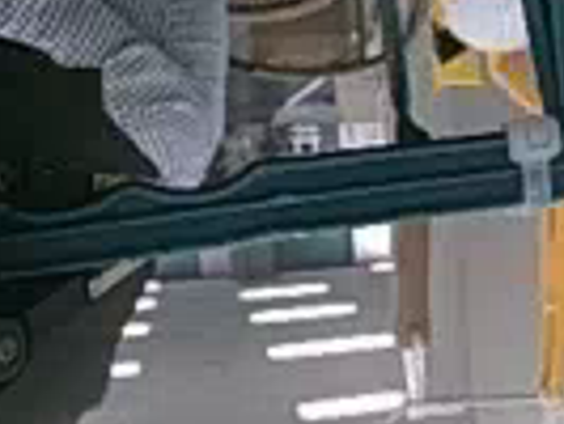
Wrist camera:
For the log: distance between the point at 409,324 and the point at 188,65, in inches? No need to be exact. 29 in
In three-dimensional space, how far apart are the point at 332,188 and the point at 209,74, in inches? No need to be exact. 41 in
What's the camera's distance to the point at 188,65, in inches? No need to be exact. 44 in
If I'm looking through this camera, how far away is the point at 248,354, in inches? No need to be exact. 167 in
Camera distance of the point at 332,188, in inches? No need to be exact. 5 in
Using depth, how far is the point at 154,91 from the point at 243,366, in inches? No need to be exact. 127 in
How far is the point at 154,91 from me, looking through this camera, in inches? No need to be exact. 42 in
